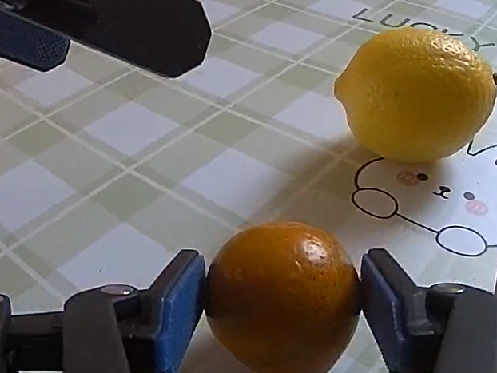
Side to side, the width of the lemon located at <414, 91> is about 5 cm.
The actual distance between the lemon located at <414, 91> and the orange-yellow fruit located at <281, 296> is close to 11 cm.
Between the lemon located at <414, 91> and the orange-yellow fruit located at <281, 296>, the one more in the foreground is the orange-yellow fruit.
